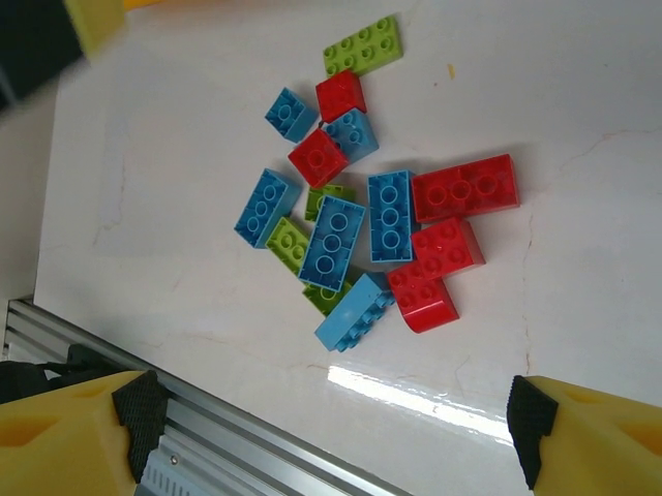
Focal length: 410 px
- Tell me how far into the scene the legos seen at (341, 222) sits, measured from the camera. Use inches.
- 12 inches
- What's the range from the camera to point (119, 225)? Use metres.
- 0.50 metres
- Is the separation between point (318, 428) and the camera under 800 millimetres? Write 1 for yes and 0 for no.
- 1
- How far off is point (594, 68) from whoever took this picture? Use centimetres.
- 24 centimetres
